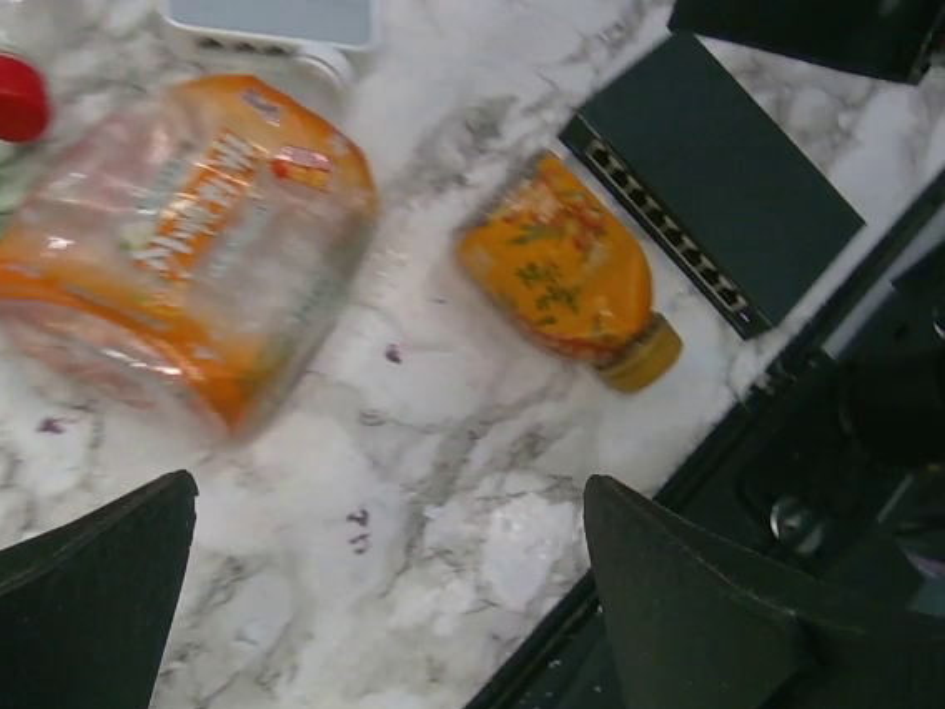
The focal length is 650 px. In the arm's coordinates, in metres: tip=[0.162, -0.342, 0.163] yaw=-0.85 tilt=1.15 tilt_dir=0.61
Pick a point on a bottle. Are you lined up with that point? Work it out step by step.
Bottle: at (7, 40)
Where the gripper would land if lowered straight down: (319, 534)
Gap right in the image ≈ -0.138 m
Gap up in the image ≈ 0.191 m
Image right, in the arm's axes = (cos(yaw), sin(yaw)) = (cos(-0.85), sin(-0.85)) = (0.660, -0.751)
Image up, in the arm's axes = (-sin(yaw), cos(yaw)) = (0.751, 0.660)
Move = gap right · image right + gap up · image up = -0.138 · (0.660, -0.751) + 0.191 · (0.751, 0.660) = (0.052, 0.230) m
Target = tip + move = (0.162, -0.342) + (0.052, 0.230) = (0.214, -0.112) m
Length of the move = √(0.052² + 0.230²) = 0.236 m
Lined up (within 0.02 m)? 0.236 ≥ 0.02, so no
